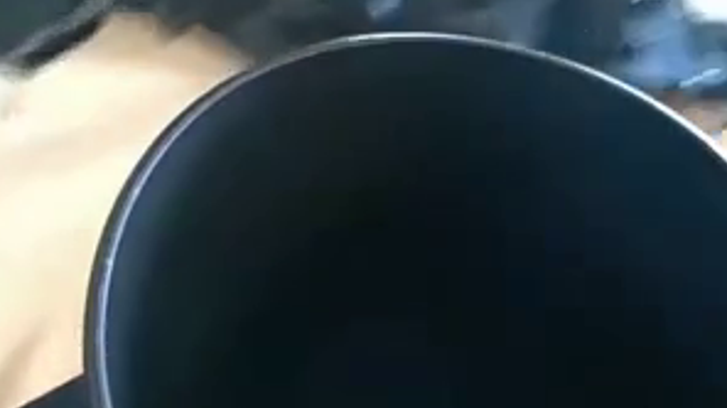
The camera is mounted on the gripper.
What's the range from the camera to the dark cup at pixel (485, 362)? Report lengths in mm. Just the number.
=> 128
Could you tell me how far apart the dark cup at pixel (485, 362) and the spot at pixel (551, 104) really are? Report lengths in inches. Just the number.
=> 1.8
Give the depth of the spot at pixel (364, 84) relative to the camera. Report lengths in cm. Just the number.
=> 10.0
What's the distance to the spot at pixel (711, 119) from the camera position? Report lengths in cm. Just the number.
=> 45.3
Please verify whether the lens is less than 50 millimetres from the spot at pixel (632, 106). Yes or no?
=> No.
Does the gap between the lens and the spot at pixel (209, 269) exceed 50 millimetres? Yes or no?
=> Yes.
